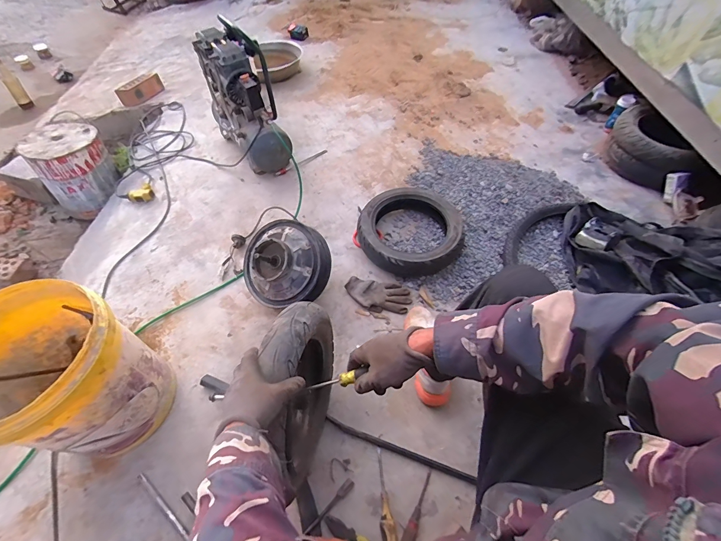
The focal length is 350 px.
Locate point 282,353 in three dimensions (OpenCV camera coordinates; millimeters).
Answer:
(-130, 138, 573)

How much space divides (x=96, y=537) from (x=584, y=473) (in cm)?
95.2

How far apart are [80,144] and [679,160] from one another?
2232mm

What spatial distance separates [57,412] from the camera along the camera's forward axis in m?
0.620

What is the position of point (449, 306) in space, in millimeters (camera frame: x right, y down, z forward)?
(278, 114, 1081)

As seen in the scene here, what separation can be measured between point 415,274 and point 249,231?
606 millimetres

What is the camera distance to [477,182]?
4.636ft

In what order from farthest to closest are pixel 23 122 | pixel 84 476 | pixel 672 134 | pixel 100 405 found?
1. pixel 23 122
2. pixel 672 134
3. pixel 84 476
4. pixel 100 405

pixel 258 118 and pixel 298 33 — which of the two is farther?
pixel 298 33

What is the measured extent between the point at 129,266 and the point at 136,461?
0.628 meters

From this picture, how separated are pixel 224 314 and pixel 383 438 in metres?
0.586

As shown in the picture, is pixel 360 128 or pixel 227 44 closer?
pixel 227 44

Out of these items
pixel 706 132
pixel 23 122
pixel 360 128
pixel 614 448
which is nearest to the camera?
pixel 614 448

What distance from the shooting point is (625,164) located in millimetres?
1346

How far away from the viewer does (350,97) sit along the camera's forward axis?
1.780 m

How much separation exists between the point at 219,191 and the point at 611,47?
179.2 cm

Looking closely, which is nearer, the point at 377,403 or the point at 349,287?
the point at 377,403

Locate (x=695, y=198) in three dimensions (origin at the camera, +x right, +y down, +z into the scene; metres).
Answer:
(1.157, -0.248, 1.196)

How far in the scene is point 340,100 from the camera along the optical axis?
69.91 inches

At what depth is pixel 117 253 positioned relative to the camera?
1196 millimetres

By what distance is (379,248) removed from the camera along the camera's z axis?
3.603ft

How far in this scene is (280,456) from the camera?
555mm

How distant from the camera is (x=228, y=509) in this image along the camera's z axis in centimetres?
35.7
